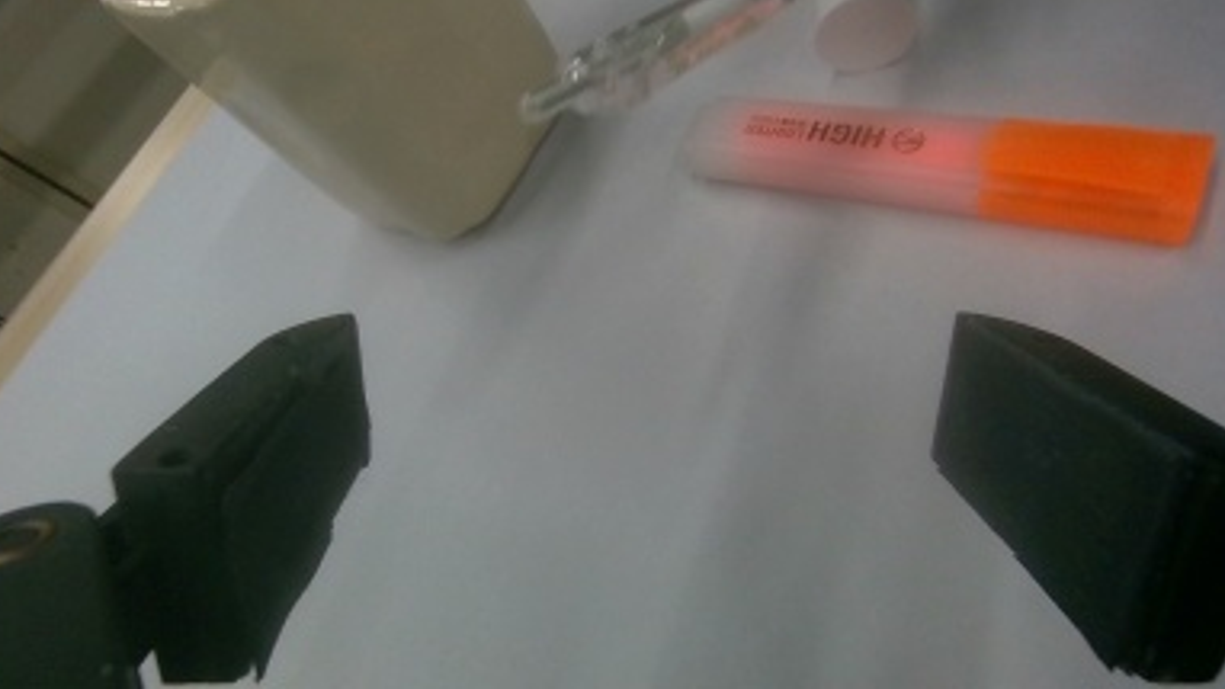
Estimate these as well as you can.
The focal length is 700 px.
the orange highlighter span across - 2.3 centimetres
